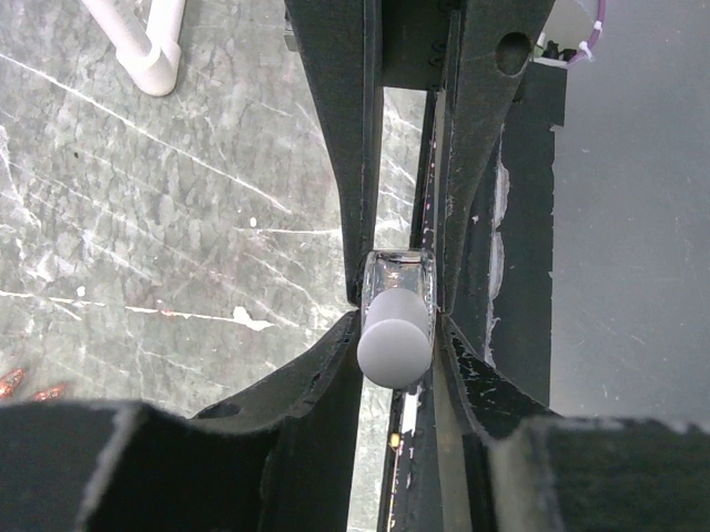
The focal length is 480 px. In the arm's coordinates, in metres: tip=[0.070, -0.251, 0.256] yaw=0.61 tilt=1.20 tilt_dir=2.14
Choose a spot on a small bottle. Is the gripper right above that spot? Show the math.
Small bottle: at (393, 349)
Spot straight below the gripper: (400, 325)
Error right in the image ≈ -0.004 m
Error up in the image ≈ -0.014 m
Image right, in the arm's axes = (cos(yaw), sin(yaw)) = (cos(0.61), sin(0.61)) = (0.820, 0.573)
Image up, in the arm's axes = (-sin(yaw), cos(yaw)) = (-0.573, 0.820)
Move = error right · image right + error up · image up = -0.004 · (0.820, 0.573) + (-0.014) · (-0.573, 0.820) = (0.005, -0.014) m
Goal = tip + move = (0.070, -0.251) + (0.005, -0.014) = (0.075, -0.265) m
Length of the move = √(0.005² + (-0.014)²) = 0.015 m
Lined up (within 0.02 m)? 0.015 < 0.02, so yes
